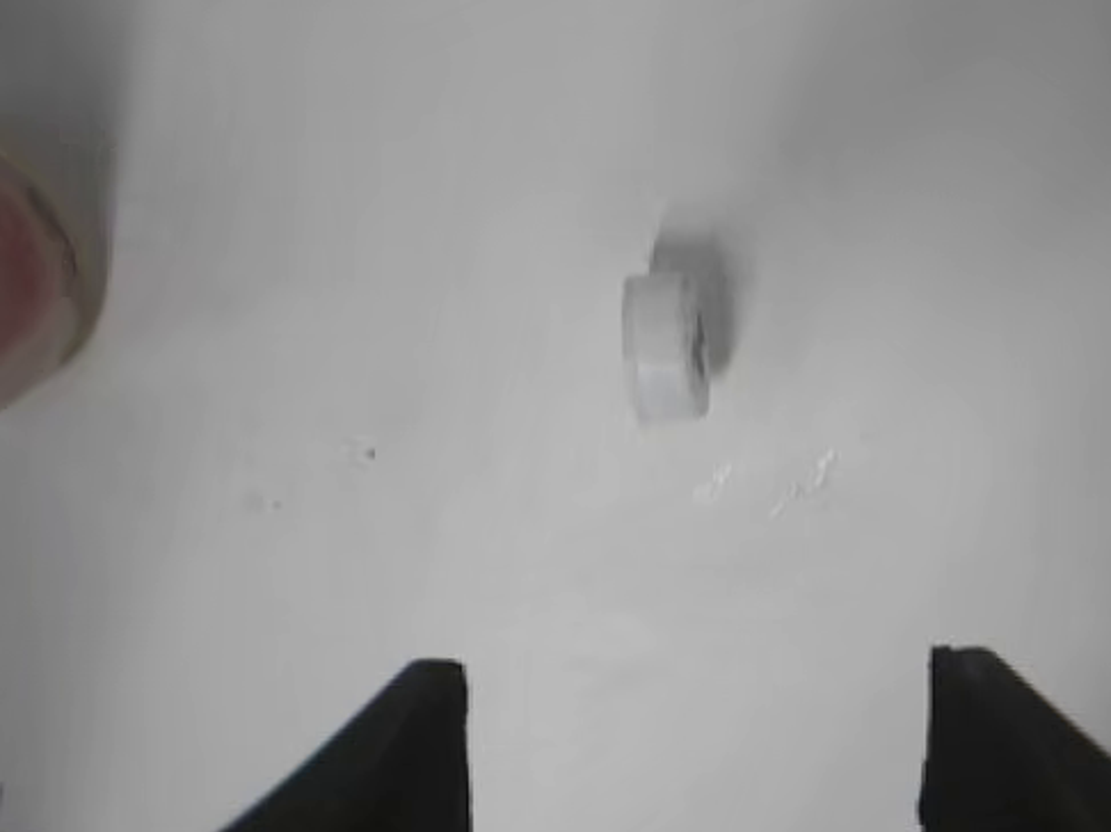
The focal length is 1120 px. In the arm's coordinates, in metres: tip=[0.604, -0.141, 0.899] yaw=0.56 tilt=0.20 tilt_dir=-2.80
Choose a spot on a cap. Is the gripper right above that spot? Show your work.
Cap: pixel (666, 350)
Going straight down, the gripper lands at: (801, 406)
Offset right in the picture ~ -0.024 m
Offset up in the picture ~ 0.017 m
Picture right, in the arm's axes = (cos(yaw), sin(yaw)) = (cos(0.56), sin(0.56)) = (0.847, 0.531)
Picture up, in the arm's axes = (-sin(yaw), cos(yaw)) = (-0.531, 0.847)
Move = offset right * picture right + offset up * picture up = -0.024 * (0.847, 0.531) + 0.017 * (-0.531, 0.847) = (-0.029, 0.002) m
Target = tip + move = (0.604, -0.141) + (-0.029, 0.002) = (0.575, -0.139) m
Distance to move = sqrt((-0.029)**2 + 0.002**2) = 0.029 m
Lined up (within 0.02 m)? 0.029 >= 0.02, so no
